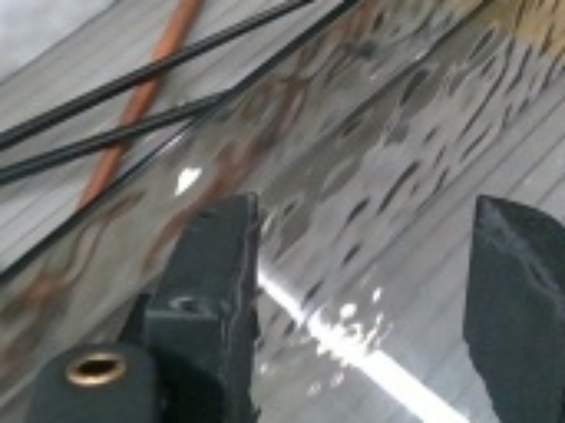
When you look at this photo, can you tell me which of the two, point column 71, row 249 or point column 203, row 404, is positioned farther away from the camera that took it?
point column 71, row 249

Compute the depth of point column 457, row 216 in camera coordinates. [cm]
24.5

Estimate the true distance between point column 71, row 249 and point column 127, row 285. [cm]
2.6

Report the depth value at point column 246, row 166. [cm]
20.5

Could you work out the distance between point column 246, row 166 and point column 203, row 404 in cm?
13.7

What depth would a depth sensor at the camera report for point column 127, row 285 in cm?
19.3

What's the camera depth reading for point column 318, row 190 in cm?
18.7

